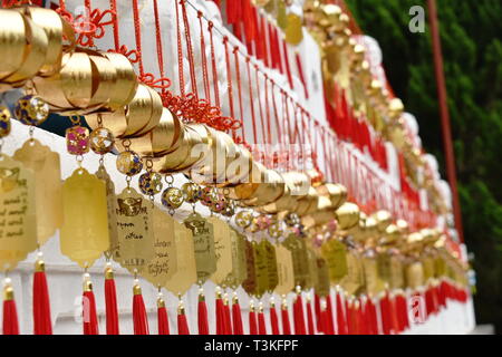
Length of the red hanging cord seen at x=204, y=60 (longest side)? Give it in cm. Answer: Somewhere around 10.3 cm.
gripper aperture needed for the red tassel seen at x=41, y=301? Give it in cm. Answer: I'd put it at 1.2 cm.
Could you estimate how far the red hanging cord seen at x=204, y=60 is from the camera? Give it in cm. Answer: The camera is 178.9 cm from the red hanging cord seen at x=204, y=60.
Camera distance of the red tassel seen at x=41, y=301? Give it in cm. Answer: It's about 120.4 cm away.
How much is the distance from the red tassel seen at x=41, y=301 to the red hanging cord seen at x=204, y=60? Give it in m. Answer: It comes to 0.640 m.
